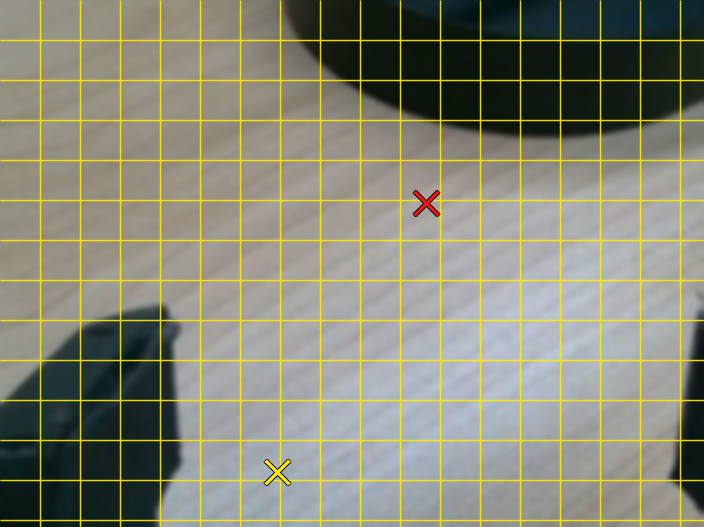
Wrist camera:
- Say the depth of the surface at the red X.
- Close to 19.6cm.
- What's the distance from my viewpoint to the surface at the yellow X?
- The depth is 14.8cm.
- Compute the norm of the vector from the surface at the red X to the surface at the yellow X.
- Approximately 8.1cm.
